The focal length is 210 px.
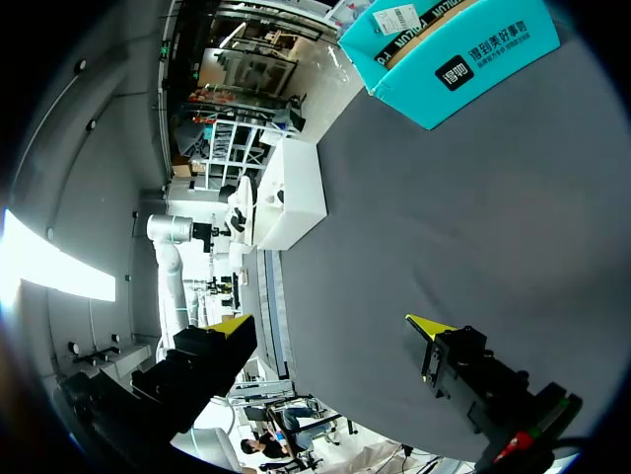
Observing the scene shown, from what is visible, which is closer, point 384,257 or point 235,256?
point 384,257

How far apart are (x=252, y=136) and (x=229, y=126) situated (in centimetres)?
53.1

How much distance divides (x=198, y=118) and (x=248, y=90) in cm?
102.6

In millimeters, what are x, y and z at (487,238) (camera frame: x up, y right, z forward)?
(7, 235, 245)

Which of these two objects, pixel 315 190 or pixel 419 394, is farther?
pixel 315 190

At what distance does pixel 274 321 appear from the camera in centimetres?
121.6

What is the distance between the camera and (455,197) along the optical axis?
0.963ft

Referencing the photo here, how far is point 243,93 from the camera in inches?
102.06

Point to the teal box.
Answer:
[454,59]

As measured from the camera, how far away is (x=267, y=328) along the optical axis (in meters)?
1.32

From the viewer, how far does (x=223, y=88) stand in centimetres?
241.2

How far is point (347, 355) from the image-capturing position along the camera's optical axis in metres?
0.53

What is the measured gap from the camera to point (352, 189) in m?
0.54

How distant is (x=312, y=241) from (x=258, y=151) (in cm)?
409.0

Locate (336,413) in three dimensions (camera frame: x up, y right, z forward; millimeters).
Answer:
(-1842, 67, 1690)

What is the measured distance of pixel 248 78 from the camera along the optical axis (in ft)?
12.22

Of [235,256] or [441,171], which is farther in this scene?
[235,256]

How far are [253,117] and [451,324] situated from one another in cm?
352.8
